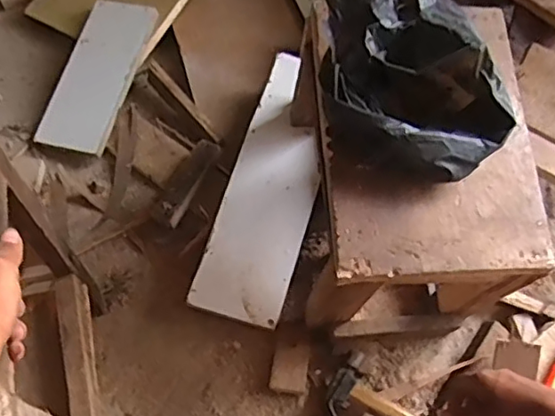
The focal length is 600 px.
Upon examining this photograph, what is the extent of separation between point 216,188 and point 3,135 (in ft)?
1.098

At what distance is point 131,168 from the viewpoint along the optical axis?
0.889 meters

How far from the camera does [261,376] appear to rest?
0.732 m

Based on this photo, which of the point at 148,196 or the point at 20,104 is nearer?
the point at 148,196

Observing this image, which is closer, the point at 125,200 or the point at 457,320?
the point at 457,320

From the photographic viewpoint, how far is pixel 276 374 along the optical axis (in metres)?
0.727

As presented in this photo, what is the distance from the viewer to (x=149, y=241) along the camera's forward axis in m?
0.834

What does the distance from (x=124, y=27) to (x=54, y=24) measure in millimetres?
128

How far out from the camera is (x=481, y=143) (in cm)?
58.1

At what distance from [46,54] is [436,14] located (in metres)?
0.663

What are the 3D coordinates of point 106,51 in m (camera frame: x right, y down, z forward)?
(-0.263, -0.239, 0.968)

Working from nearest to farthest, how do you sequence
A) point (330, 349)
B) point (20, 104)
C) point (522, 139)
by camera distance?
point (522, 139), point (330, 349), point (20, 104)

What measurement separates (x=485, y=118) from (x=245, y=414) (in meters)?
0.438

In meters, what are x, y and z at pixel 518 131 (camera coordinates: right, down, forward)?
(0.259, -0.081, 0.646)

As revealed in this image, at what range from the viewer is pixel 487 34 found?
0.707 m

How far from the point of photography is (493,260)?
586mm

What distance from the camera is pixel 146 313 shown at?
2.567ft

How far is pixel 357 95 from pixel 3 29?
2.346ft

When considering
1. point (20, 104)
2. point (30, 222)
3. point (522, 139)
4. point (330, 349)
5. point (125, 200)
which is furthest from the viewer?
point (20, 104)

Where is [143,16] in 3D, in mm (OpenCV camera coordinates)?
(-209, -297, 991)

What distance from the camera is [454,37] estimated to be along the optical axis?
0.587 meters

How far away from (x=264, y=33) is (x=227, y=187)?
0.296m

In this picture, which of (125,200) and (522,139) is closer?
(522,139)
